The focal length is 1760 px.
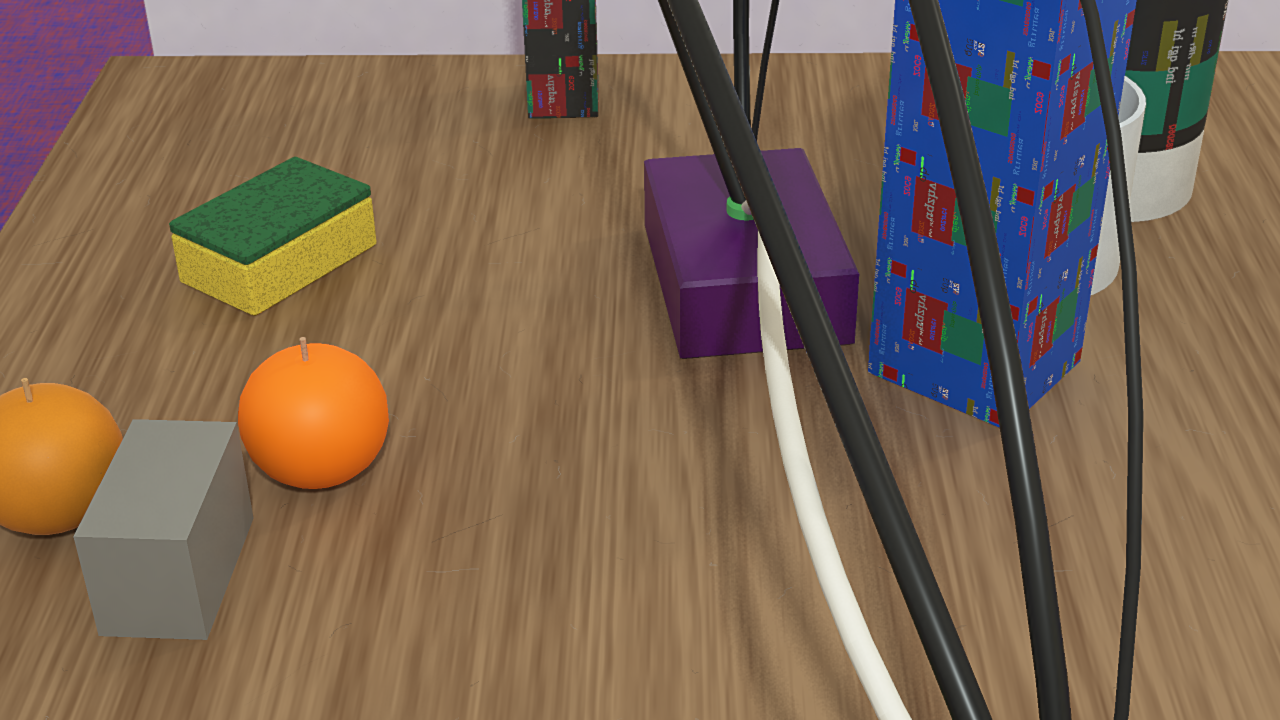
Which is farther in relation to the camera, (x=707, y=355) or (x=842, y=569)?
(x=707, y=355)

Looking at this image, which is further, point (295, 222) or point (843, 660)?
point (295, 222)

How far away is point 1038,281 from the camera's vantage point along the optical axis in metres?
0.730

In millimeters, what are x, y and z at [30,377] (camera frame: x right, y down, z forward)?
(-279, 8, 806)

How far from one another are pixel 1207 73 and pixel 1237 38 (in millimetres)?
357

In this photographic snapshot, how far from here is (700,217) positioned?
0.835 metres

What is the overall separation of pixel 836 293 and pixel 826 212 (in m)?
0.055

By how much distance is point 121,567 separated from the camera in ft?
2.111

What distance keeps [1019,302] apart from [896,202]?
0.219 ft

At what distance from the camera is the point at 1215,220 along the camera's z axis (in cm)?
90.9

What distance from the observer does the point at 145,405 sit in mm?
787

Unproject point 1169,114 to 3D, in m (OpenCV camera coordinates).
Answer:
(0.263, -0.122, 0.877)

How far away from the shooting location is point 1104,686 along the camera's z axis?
25.02 inches

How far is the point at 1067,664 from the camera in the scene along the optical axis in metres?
0.645

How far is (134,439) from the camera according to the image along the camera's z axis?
684 mm

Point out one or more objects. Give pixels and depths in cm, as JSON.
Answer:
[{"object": "sponge", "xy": [273, 234], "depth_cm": 84.0}]

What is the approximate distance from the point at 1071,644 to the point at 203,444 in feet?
1.108

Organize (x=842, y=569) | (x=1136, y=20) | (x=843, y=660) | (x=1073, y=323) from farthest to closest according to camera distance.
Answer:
(x=1136, y=20) > (x=1073, y=323) > (x=843, y=660) > (x=842, y=569)
